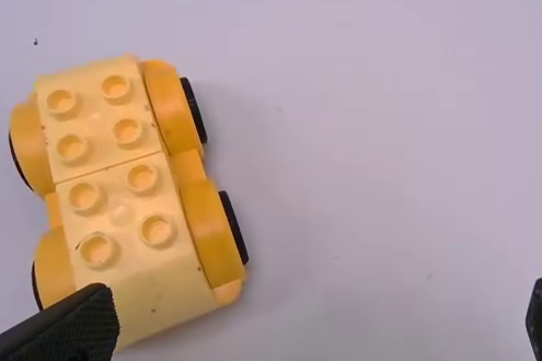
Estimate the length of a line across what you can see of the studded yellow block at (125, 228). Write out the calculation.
Physical size ~ 8.7 cm
Endpoints: (72, 68), (159, 330)
Size in pixels = sqrt((159 - 72)**2 + (330 - 68)**2) = 276 px
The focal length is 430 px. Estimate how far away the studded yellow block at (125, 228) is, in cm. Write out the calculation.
Distance = focal length * physical size / size in pixels = 430 * 8.7 / 276 = 13.6 cm
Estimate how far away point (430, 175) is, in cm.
18.2
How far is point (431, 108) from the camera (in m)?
0.195
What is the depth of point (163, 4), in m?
0.199
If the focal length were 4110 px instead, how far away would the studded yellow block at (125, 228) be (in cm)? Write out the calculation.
Distance = focal length * physical size / size in pixels = 4110 * 8.7 / 276 = 129.6 cm
